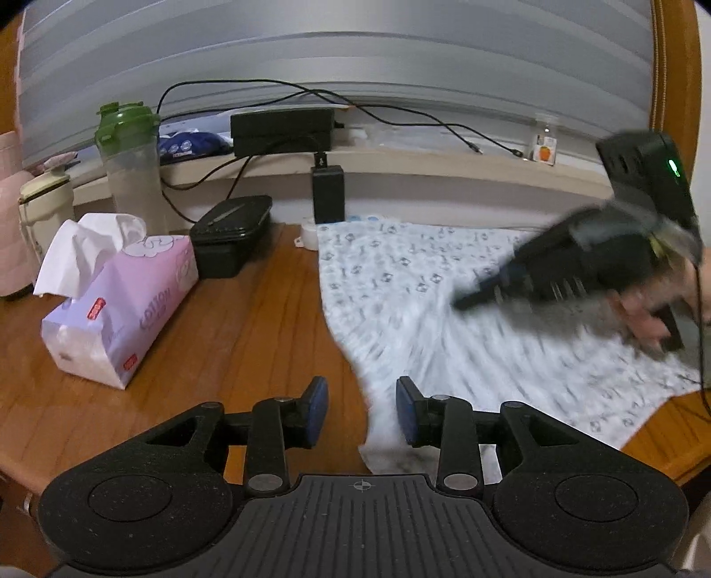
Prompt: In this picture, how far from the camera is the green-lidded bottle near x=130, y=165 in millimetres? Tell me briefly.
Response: 310 millimeters or so.

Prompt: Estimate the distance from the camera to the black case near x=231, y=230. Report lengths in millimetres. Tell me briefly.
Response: Roughly 328 millimeters from the viewpoint.

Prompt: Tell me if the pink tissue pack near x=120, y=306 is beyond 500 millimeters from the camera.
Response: No

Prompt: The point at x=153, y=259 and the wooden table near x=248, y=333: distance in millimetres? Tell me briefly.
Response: Close to 112 millimeters.

